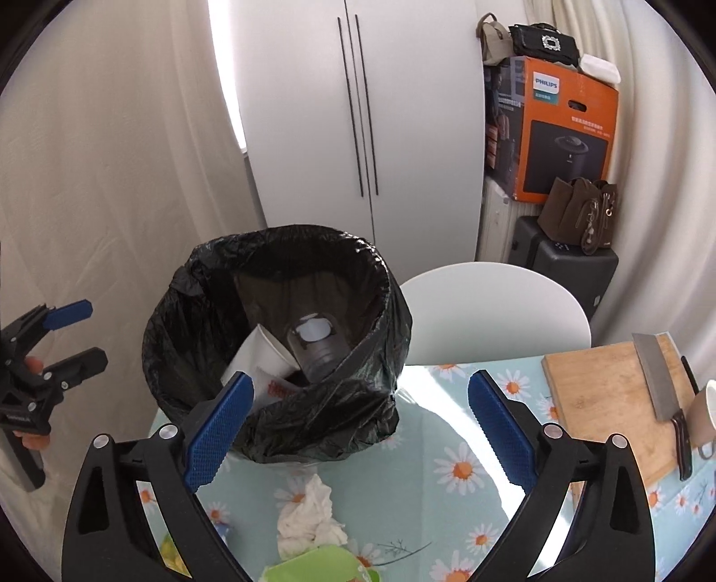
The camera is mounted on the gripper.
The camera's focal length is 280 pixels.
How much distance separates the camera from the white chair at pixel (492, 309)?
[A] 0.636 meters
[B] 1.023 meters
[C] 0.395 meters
C
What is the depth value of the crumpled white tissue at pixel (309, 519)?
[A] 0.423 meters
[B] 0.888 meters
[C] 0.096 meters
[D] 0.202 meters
D
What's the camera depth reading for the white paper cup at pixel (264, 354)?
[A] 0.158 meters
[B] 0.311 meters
B
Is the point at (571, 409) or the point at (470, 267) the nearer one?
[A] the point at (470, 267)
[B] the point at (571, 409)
B
